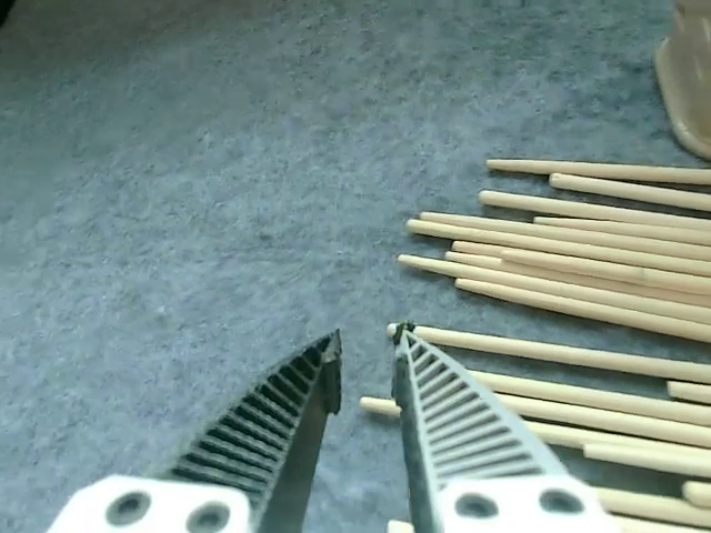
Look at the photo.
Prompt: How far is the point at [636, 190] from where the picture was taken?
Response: I'd estimate 7.4 in.

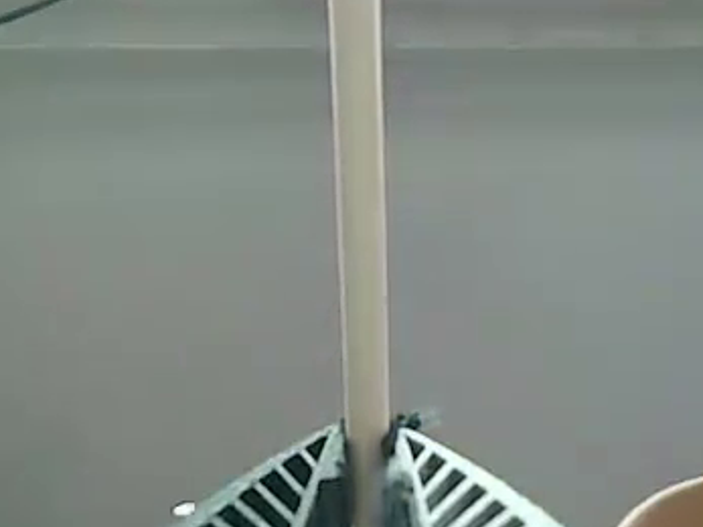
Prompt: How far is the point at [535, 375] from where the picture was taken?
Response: I'd estimate 16.2 in.

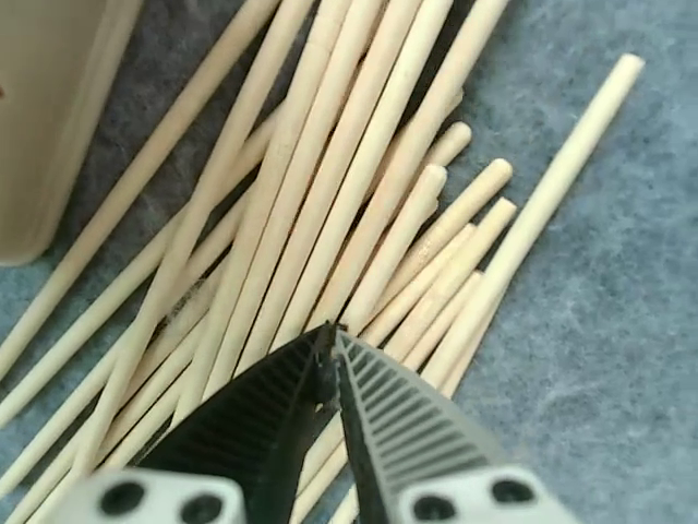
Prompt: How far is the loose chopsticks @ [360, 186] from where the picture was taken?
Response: I'd estimate 4.4 in.

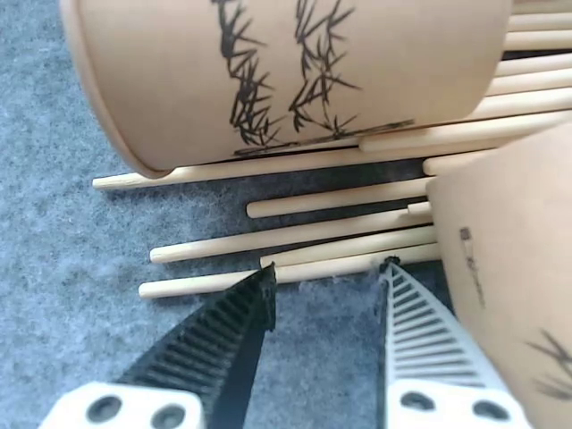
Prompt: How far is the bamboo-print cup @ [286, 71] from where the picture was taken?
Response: I'd estimate 3.4 in.

